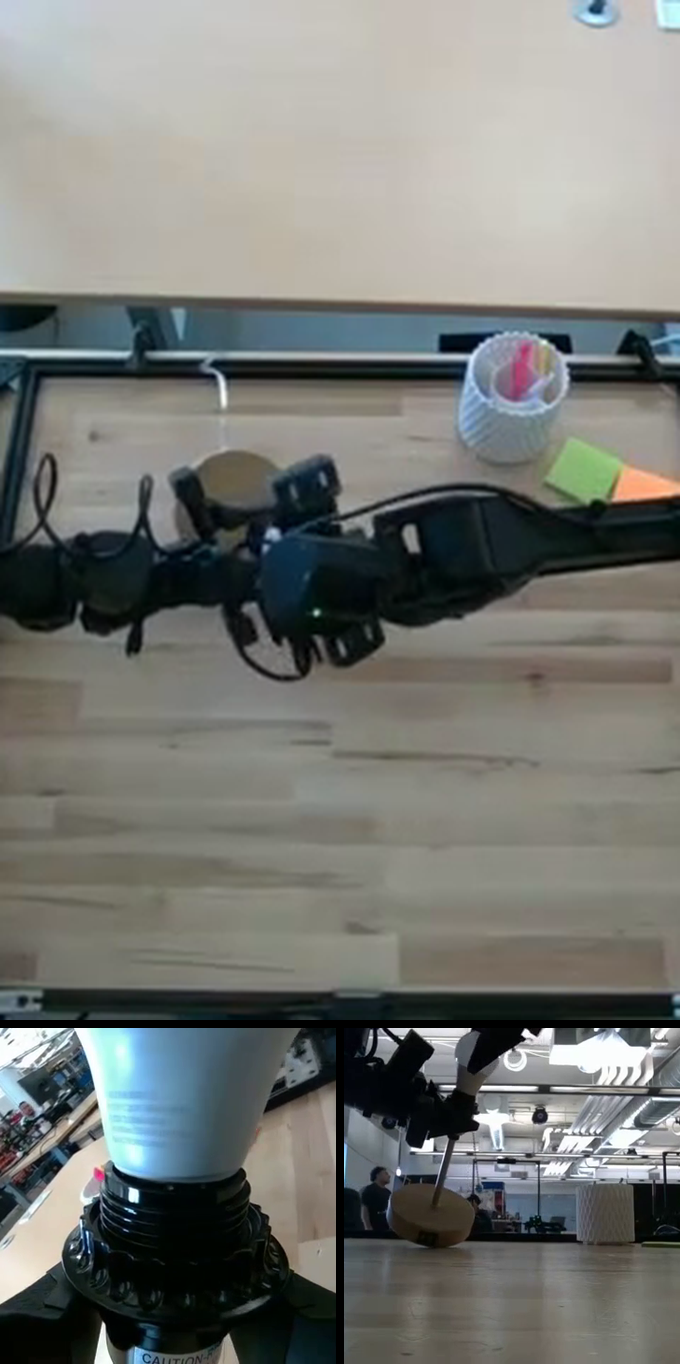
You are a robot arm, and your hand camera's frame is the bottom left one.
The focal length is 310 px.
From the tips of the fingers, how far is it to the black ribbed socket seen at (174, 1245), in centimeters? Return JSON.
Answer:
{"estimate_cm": 4.2}
